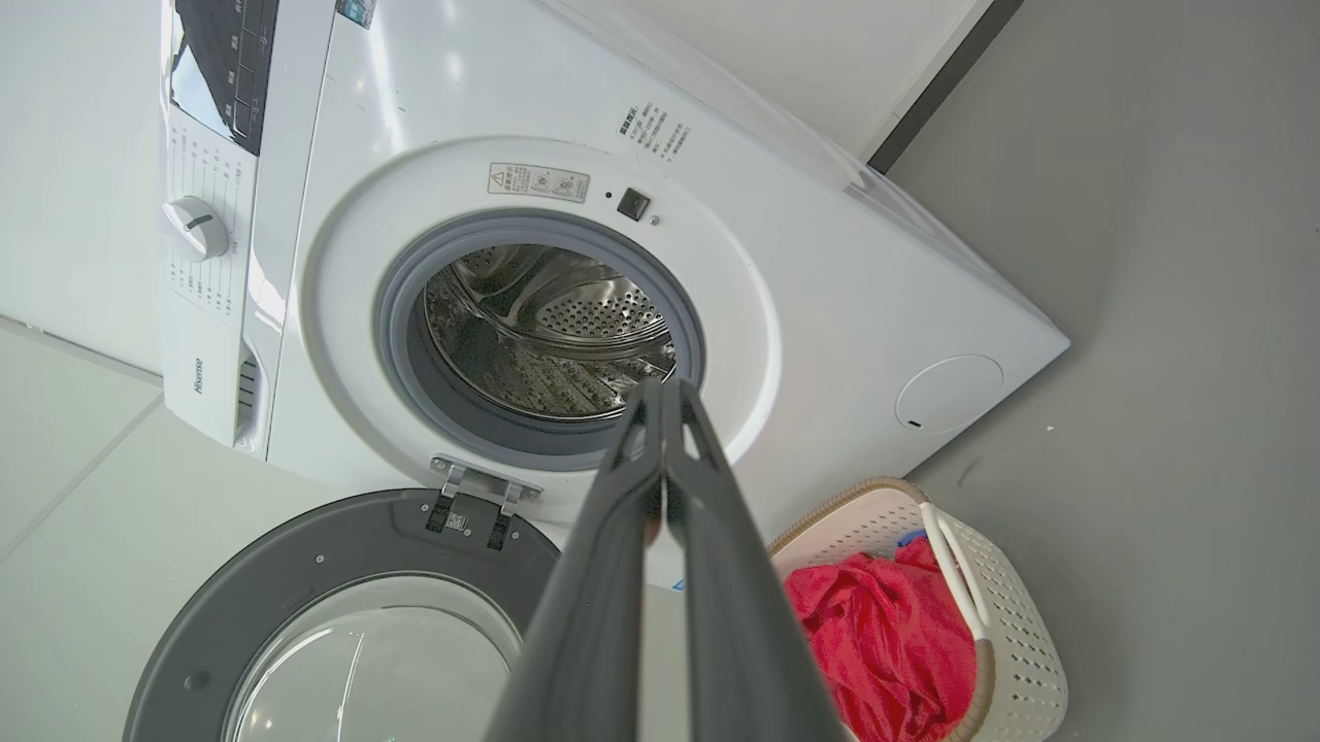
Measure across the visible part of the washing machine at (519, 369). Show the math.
True size ~ 94.2 cm
Edge pixels: (164, 369), (1040, 369)
Size in the image = 1040 - 164 = 876 px
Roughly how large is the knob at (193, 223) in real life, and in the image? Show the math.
True size ~ 5.4 cm
Edge pixels: (185, 197), (205, 259)
Size in the image = sqrt((205 - 185)**2 + (259 - 197)**2) = 65 px
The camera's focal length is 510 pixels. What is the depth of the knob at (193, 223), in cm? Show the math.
Depth = focal length * true size / size in the image = 510 * 5.4 / 65 = 42.4 cm
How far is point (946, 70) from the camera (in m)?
0.856
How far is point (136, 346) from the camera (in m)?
1.314
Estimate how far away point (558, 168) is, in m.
0.410
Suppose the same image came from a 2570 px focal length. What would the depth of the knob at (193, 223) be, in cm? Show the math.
Depth = focal length * true size / size in the image = 2570 * 5.4 / 65 = 213.5 cm
